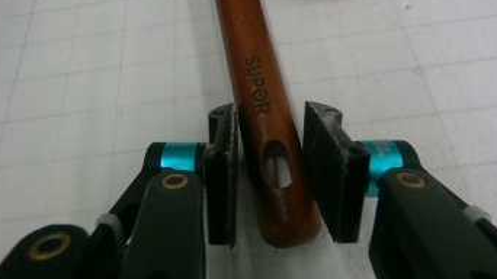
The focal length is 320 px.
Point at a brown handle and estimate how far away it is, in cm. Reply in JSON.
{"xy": [288, 211], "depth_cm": 8.2}
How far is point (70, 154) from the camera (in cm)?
11.9
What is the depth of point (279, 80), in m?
0.10
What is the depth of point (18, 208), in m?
0.11
